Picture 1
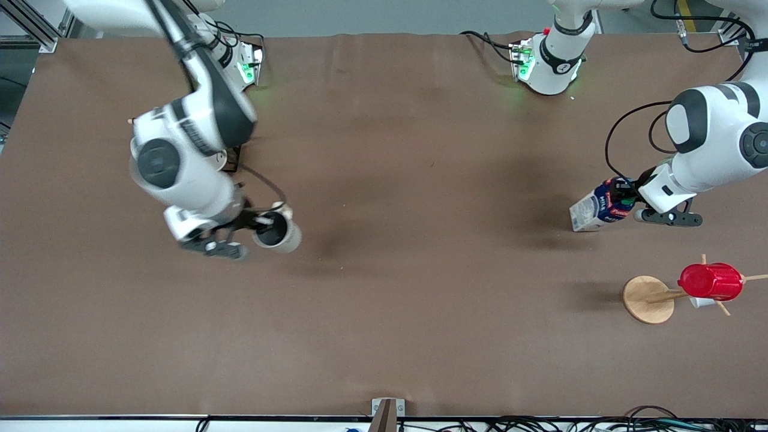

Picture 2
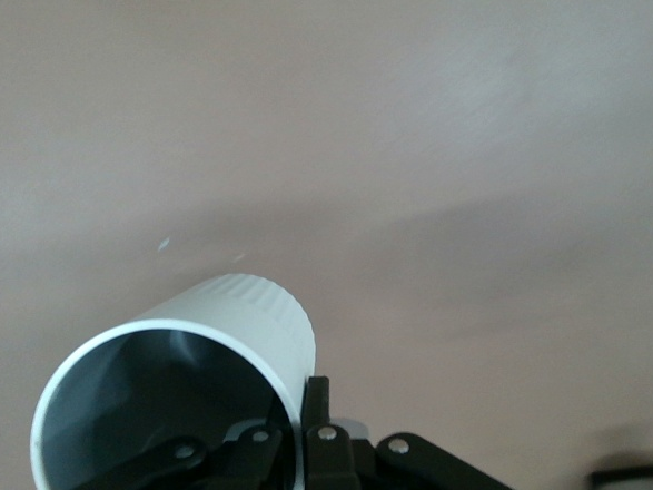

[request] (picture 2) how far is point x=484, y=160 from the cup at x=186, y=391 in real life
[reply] approximately 10.8 in
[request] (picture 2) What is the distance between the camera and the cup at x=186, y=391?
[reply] approximately 8.2 in
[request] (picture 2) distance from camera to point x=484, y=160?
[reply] approximately 13.5 in
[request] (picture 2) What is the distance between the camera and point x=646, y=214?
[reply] approximately 13.6 in
